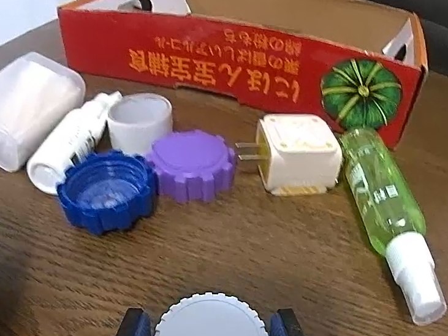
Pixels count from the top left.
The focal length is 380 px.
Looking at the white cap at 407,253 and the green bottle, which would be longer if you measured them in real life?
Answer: the green bottle
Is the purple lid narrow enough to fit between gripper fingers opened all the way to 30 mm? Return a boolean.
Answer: false
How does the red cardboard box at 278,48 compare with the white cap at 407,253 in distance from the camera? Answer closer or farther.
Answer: farther
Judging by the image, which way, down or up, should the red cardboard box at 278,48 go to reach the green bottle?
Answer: down
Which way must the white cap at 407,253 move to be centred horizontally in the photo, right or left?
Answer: left
